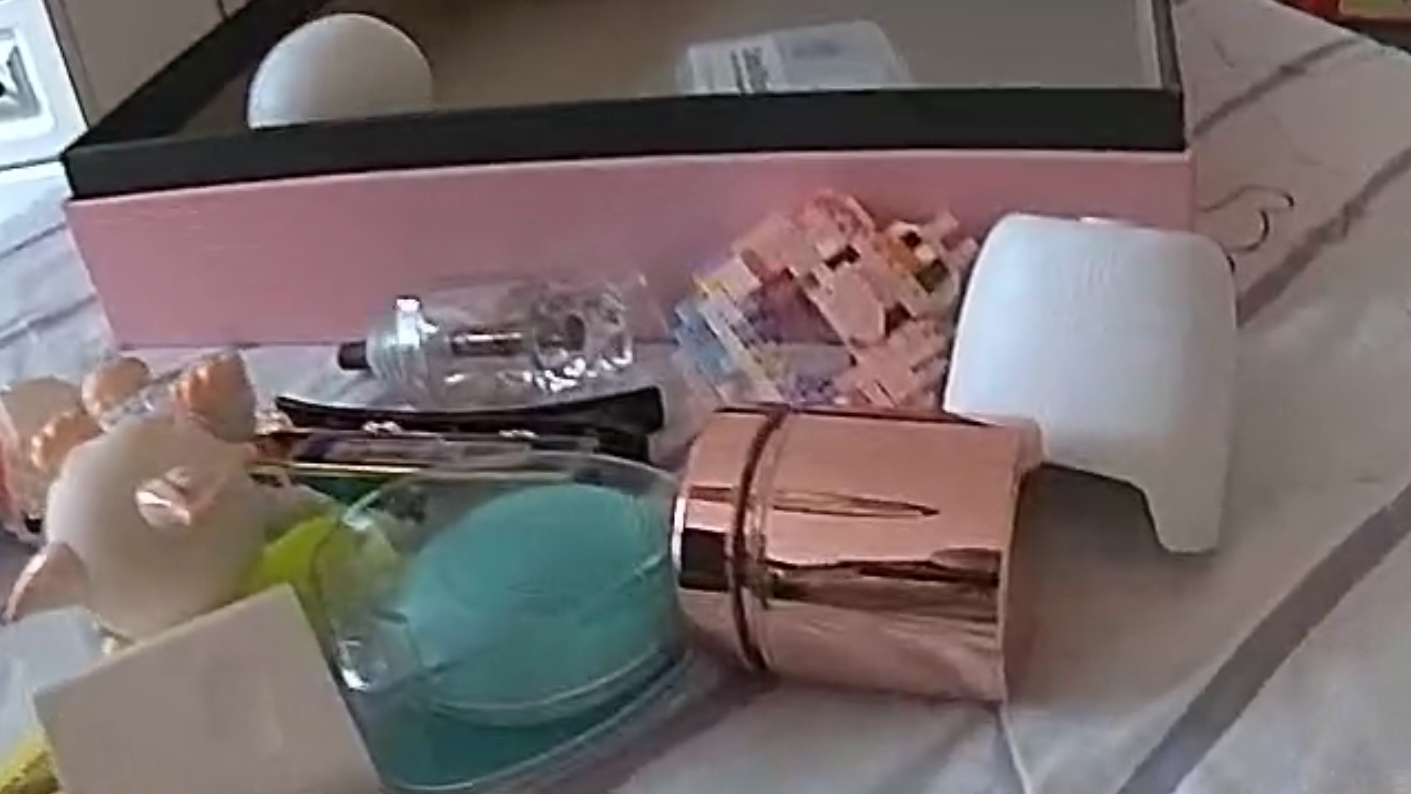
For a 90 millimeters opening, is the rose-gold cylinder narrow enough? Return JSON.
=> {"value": true}
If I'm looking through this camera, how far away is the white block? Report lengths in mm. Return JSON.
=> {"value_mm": 227}
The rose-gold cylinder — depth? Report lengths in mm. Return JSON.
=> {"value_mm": 205}
